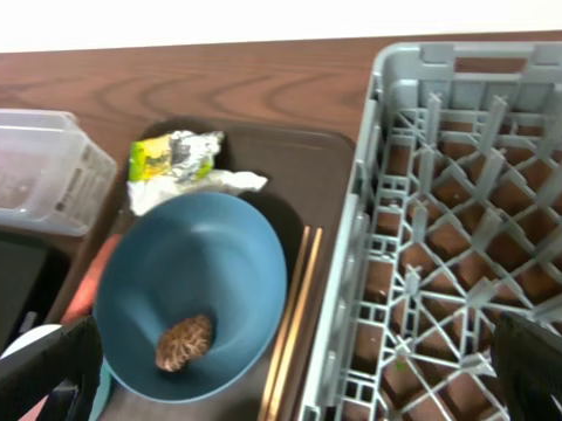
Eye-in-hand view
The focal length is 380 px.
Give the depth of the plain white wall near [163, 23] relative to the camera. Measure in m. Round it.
roughly 0.57 m
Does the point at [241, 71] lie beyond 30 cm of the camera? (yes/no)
yes
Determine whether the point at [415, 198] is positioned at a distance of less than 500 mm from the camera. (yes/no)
yes
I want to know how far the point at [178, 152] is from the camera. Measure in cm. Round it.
roughly 48 cm
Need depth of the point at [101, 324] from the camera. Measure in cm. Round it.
roughly 38 cm
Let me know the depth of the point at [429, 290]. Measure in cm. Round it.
roughly 34 cm
